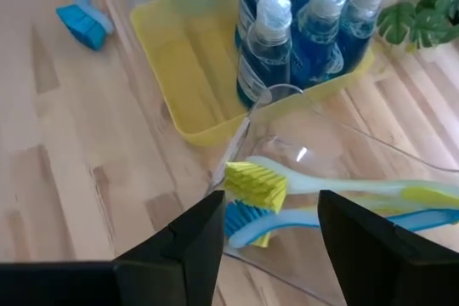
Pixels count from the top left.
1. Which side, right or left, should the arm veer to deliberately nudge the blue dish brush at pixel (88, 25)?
Left.
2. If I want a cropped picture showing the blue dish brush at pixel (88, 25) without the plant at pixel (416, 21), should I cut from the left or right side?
Right.
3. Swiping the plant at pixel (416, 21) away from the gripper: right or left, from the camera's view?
Right.
